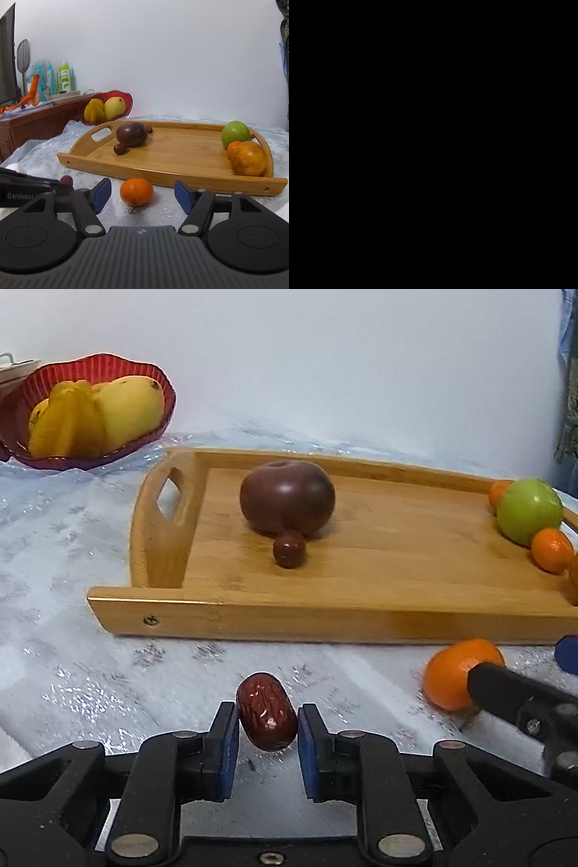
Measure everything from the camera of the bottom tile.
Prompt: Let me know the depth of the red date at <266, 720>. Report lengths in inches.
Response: That's 5.9 in.

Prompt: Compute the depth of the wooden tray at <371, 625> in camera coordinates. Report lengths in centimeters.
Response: The depth is 22.9 cm.

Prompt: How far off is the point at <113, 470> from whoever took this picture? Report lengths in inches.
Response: Depth: 17.0 in.

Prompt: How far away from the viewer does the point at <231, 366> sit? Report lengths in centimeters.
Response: 67.0 cm from the camera.

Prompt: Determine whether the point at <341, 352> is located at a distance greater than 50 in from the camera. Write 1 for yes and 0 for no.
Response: 0

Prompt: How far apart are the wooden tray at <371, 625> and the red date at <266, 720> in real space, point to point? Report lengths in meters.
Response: It's about 0.097 m.

